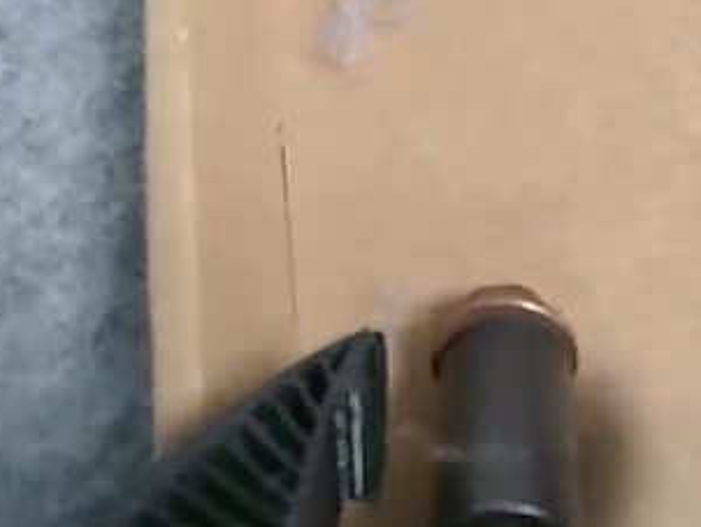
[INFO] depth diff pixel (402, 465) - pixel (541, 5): -2.4 centimeters
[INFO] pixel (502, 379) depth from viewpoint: 12.8 centimeters
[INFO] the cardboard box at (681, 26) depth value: 17.1 centimeters
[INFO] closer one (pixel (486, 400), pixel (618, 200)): Pixel (486, 400)
